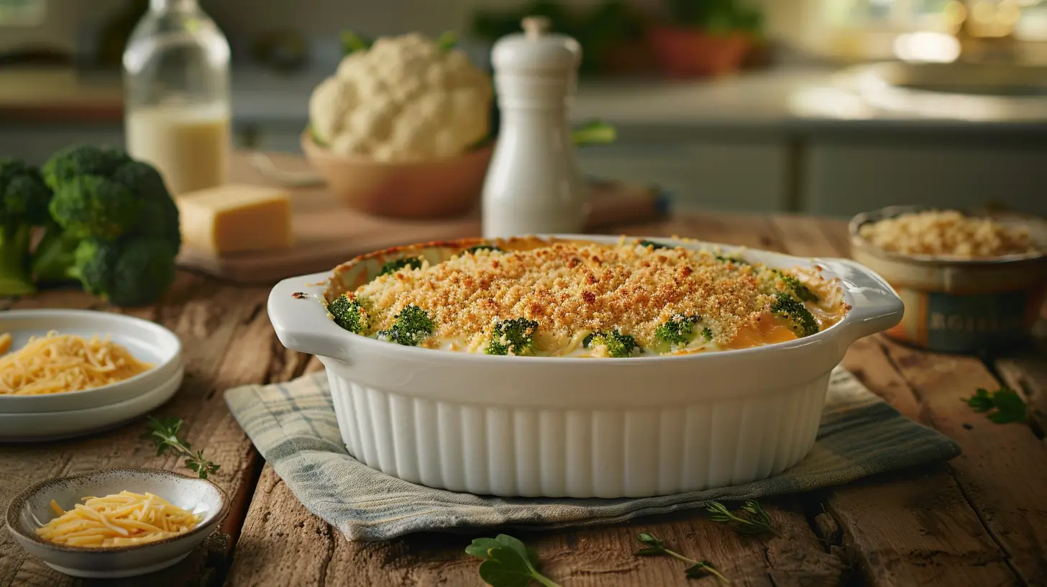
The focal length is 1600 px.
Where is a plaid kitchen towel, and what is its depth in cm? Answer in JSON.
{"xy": [419, 509], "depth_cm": 79.7}
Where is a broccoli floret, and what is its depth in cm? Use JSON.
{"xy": [108, 226], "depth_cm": 108.4}
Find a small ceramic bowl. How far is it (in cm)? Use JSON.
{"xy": [402, 181], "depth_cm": 125.1}
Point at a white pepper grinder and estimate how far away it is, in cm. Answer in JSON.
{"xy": [535, 137], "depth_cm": 114.5}
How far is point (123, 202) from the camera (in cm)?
107.6
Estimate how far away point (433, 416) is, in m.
0.807
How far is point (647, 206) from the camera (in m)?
1.346
